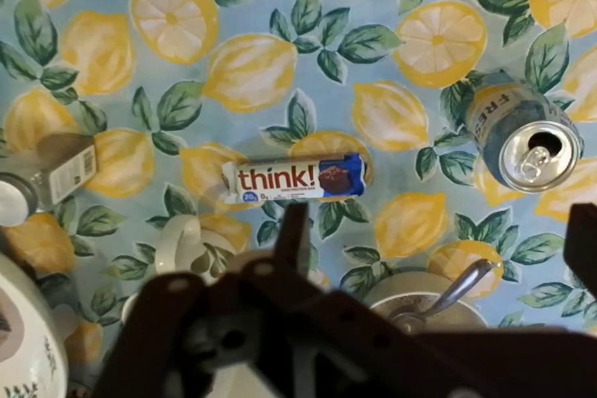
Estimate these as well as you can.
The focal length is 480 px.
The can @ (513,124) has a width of 6.2 cm.
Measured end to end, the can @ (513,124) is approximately 9.4 cm.
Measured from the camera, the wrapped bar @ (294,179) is 45.2 cm away.
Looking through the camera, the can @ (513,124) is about 32.2 cm away.
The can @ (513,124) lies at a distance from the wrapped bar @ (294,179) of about 21.1 cm.
